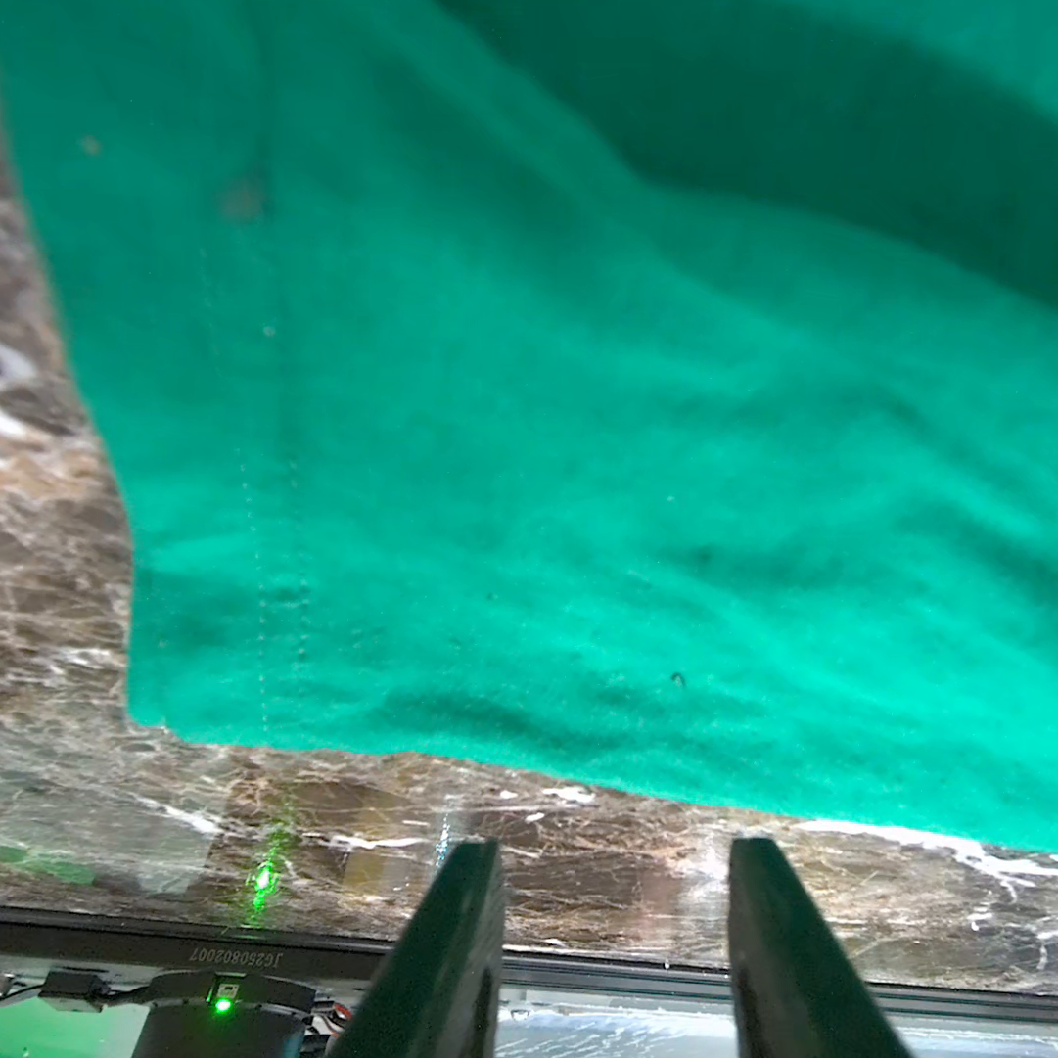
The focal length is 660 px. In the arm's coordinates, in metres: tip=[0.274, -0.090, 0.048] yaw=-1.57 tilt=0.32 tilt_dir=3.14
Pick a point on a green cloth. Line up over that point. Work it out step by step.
Green cloth: pixel (818, 366)
Where the gripper would land: (613, 663)
Error right in the picture ≈ 0.024 m
Error up in the picture ≈ 0.059 m
Picture right, in the arm's axes = (cos(yaw), sin(yaw)) = (cos(-1.57), sin(-1.57)) = (0.001, -1.000)
Picture up, in the arm's axes = (-sin(yaw), cos(yaw)) = (1.000, 0.001)
Move = error right × picture right + error up × picture up = 0.024 × (0.001, -1.000) + 0.059 × (1.000, 0.001) = (0.059, -0.024) m
New position = tip + move = (0.274, -0.090) + (0.059, -0.024) = (0.333, -0.114) m
Distance to move = √(0.059² + (-0.024)²) = 0.064 m
Lined up before moving (within 0.02 m)? 0.064 ≥ 0.02, so no
